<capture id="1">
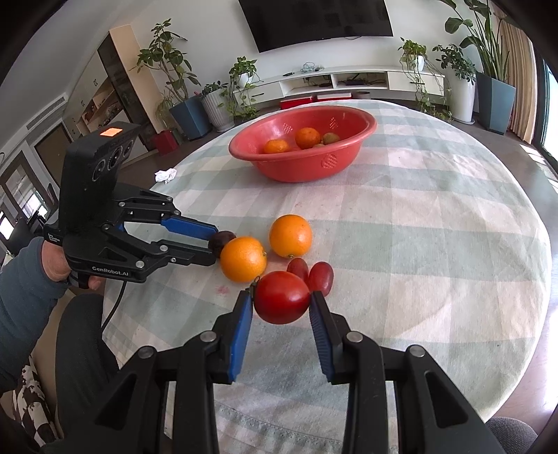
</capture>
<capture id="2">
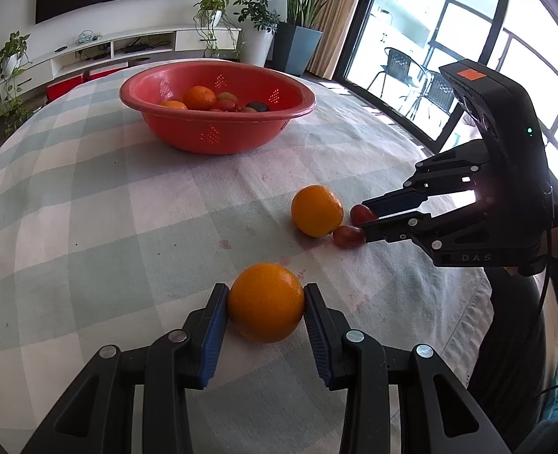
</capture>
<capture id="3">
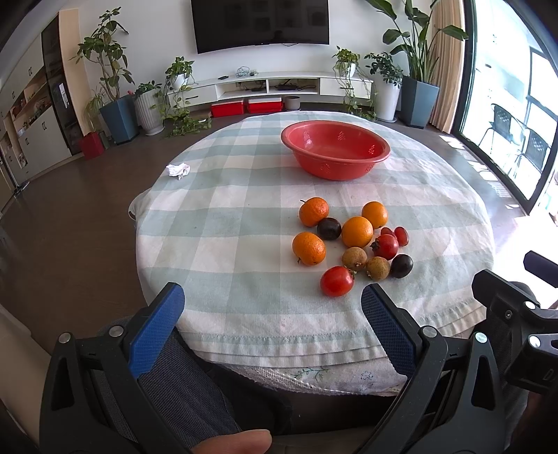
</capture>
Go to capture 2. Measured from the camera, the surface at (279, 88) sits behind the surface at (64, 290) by 0.158 metres.
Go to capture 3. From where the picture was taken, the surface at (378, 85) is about 1.597 metres away.
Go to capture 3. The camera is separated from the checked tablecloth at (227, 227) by 0.287 metres.
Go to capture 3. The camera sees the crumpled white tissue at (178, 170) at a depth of 0.374 metres.
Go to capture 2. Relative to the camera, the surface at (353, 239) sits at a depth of 0.172 metres.
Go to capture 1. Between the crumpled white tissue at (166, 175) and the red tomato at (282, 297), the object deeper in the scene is the crumpled white tissue.
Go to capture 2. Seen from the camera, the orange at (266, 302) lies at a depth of 0.099 metres.
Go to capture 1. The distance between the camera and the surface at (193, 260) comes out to 0.183 metres.
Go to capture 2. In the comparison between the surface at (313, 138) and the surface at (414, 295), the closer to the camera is the surface at (414, 295).
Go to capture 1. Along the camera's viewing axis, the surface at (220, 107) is 1.916 metres out.
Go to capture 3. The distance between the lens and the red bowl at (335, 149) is 0.422 metres.
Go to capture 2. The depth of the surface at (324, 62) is 2.087 metres.
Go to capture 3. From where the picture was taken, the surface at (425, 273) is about 0.211 metres away.
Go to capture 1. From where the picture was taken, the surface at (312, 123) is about 0.313 metres away.
